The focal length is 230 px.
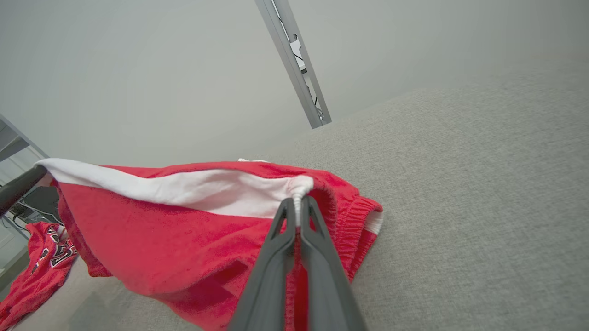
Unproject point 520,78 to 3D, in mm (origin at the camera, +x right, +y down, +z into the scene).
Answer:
(289, -132, 276)

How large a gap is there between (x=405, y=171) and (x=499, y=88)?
0.19 m

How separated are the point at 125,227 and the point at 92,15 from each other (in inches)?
29.25

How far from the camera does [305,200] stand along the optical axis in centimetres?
9.9

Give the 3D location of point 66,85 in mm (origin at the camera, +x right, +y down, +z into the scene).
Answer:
(-720, -304, 684)

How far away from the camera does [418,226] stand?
17.2cm

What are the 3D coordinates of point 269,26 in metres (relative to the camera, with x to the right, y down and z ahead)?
(-0.062, -0.397, 0.576)

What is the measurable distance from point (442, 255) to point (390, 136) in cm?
16.8

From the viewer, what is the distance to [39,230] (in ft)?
1.33

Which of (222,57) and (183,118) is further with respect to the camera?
(183,118)

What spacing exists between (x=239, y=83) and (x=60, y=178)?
543mm

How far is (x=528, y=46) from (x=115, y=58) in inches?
44.06

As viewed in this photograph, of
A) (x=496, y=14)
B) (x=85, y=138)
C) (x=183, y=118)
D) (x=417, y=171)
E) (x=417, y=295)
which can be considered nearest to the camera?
(x=417, y=295)

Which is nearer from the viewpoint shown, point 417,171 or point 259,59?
point 417,171

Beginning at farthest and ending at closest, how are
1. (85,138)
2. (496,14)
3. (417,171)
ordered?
(85,138) → (496,14) → (417,171)

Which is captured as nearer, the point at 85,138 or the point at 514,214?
the point at 514,214

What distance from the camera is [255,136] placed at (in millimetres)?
750

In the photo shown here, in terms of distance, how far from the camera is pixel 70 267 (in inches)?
15.57

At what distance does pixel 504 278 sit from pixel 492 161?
0.353 feet

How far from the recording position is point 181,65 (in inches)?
25.10

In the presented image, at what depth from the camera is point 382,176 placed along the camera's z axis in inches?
9.01

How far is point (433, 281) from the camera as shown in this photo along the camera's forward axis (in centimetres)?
14.3

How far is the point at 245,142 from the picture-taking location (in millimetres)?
765
